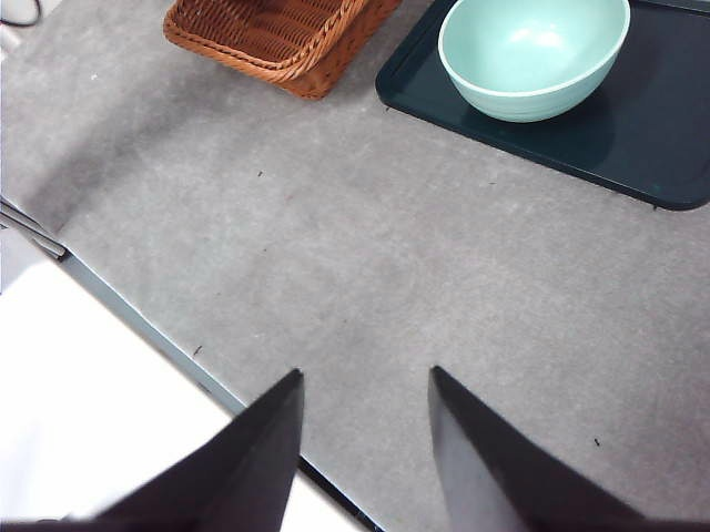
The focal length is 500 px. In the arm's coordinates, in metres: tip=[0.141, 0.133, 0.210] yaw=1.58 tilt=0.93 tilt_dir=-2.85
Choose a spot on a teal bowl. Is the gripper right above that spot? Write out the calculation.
Teal bowl: at (524, 60)
Where the gripper would land: (483, 474)
Offset right in the picture ≈ 0.065 m
Offset up in the picture ≈ 0.291 m
Picture right, in the arm's axes = (cos(yaw), sin(yaw)) = (cos(1.58), sin(1.58)) = (-0.009, 1.000)
Picture up, in the arm's axes = (-sin(yaw), cos(yaw)) = (-1.000, -0.009)
Move = offset right × picture right + offset up × picture up = 0.065 × (-0.009, 1.000) + 0.291 × (-1.000, -0.009) = (-0.292, 0.062) m
Goal = tip + move = (0.141, 0.133) + (-0.292, 0.062) = (-0.151, 0.195) m
Length of the move = √((-0.292)² + 0.062²) = 0.299 m
Lined up (within 0.02 m)? 0.299 ≥ 0.02, so no
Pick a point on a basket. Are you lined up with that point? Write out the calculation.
Basket: at (286, 43)
Where the gripper would land: (483, 474)
Offset right in the picture ≈ -0.141 m
Offset up in the picture ≈ 0.385 m
Picture right, in the arm's axes = (cos(yaw), sin(yaw)) = (cos(1.58), sin(1.58)) = (-0.009, 1.000)
Picture up, in the arm's axes = (-sin(yaw), cos(yaw)) = (-1.000, -0.009)
Move = offset right × picture right + offset up × picture up = -0.141 × (-0.009, 1.000) + 0.385 × (-1.000, -0.009) = (-0.384, -0.144) m
Goal = tip + move = (0.141, 0.133) + (-0.384, -0.144) = (-0.243, -0.011) m
Length of the move = √((-0.384)² + (-0.144)²) = 0.410 m
Lined up (within 0.02 m)? 0.410 ≥ 0.02, so no
